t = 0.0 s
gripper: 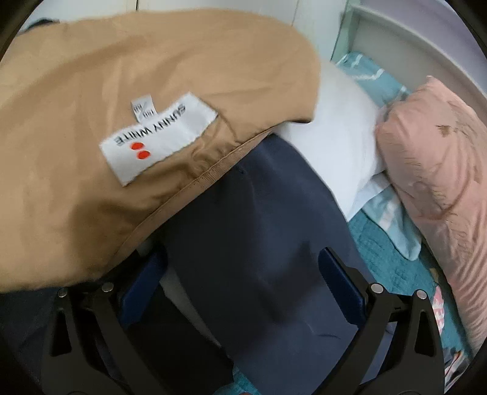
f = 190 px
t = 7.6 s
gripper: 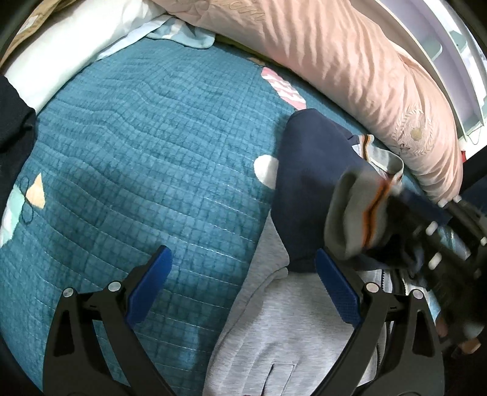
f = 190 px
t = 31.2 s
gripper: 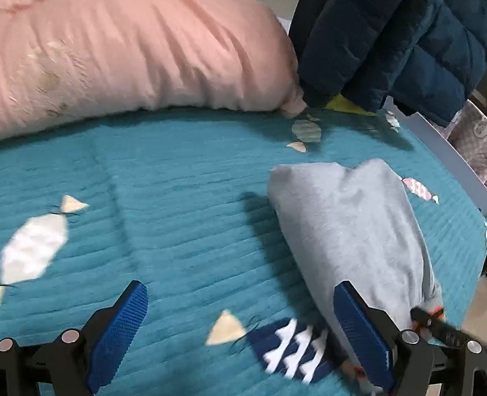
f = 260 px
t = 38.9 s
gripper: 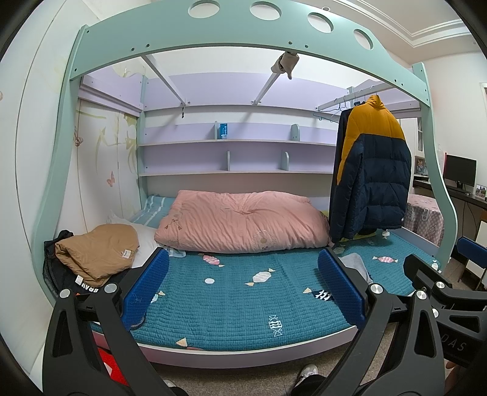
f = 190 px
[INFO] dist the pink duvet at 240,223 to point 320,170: 954 mm
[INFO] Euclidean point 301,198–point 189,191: 800 mm
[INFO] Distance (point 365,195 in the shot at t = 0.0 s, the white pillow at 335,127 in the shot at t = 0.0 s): 118 mm
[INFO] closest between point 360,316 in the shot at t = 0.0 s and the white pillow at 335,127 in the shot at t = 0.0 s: point 360,316 in the shot at t = 0.0 s
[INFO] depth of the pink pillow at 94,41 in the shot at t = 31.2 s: 222 mm
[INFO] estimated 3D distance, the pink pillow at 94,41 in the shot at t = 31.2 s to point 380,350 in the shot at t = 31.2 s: 357 mm
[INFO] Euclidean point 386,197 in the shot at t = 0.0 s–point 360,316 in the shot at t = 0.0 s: 227 mm
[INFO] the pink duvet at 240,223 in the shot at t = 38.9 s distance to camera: 1000 mm
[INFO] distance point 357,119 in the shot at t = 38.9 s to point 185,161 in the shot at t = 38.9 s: 1252 mm
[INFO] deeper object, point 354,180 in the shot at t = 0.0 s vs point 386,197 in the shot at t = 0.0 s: point 386,197 in the shot at t = 0.0 s
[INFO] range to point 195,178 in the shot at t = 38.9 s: 1483 mm
